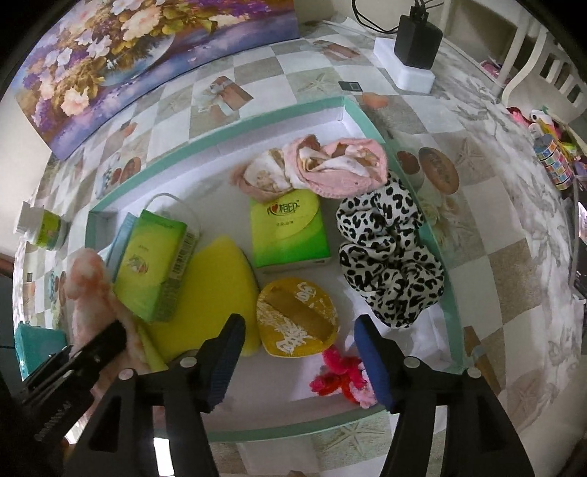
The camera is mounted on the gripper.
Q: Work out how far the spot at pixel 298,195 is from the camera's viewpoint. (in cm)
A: Somewhere near 14.2 centimetres.
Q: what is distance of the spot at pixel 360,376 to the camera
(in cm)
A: About 12.0 centimetres from the camera.
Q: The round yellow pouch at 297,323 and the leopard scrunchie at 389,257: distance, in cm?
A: Best guess: 6.8 centimetres.
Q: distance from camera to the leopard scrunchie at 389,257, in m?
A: 0.132 metres, roughly.
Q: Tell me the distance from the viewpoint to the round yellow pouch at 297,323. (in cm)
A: It's roughly 12.4 centimetres from the lens.
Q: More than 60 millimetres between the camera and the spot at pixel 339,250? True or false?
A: true
